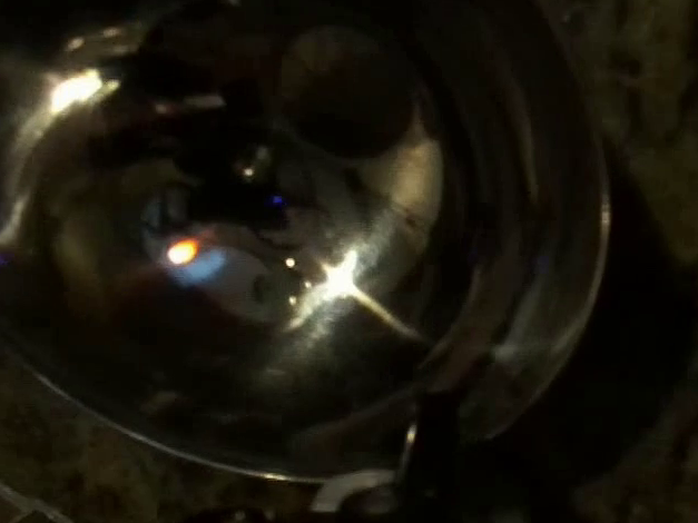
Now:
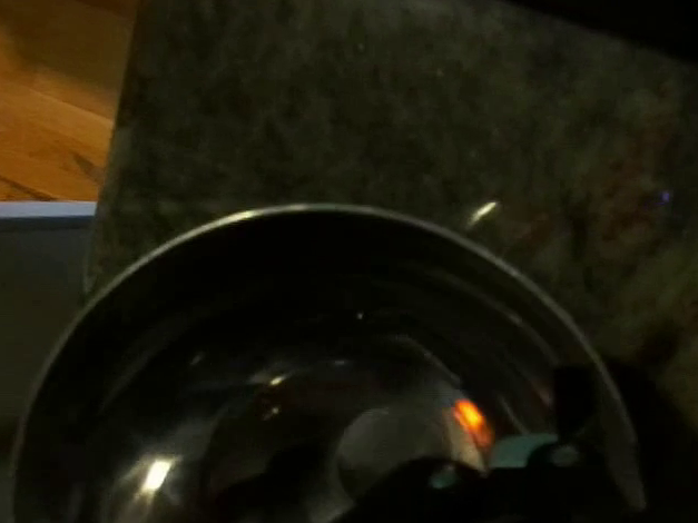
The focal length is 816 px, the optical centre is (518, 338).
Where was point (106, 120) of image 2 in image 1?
out of view
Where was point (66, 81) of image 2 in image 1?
out of view
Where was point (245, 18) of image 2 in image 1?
out of view
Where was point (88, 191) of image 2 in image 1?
out of view
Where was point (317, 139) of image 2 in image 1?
out of view
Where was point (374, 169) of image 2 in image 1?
out of view
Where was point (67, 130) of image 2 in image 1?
out of view
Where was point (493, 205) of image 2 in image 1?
out of view
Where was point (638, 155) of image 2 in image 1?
out of view
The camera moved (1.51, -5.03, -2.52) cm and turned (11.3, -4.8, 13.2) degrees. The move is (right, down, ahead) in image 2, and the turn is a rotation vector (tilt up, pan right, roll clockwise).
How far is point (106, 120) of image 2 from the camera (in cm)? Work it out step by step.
Same point in image 1: out of view, so can't triangulate
Depth by eye: about 125.1 cm
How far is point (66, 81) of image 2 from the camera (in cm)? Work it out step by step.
Same point in image 1: out of view, so can't triangulate
Depth by eye: about 125.8 cm
